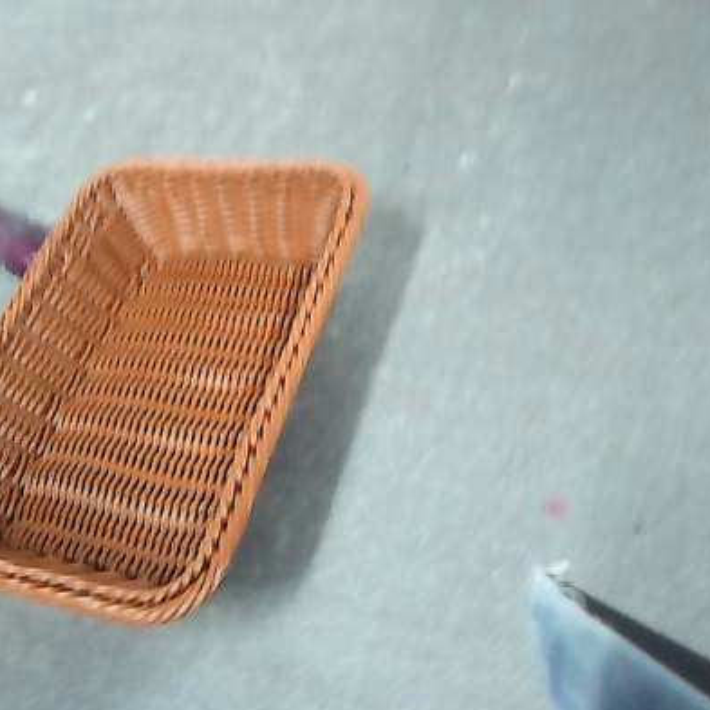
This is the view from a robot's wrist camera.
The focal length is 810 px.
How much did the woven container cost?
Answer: I can't tell its price from a photo.
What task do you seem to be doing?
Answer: I may be about to pick something up or put it in a container, but the photo doesn't make the task certain.
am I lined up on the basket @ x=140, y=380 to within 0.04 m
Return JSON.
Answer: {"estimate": false}
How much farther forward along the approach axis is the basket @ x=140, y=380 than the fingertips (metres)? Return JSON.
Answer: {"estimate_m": 0.352}
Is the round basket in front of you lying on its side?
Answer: The basket isn't round but roughly rectangular with rounded corners, and it's sitting upright.
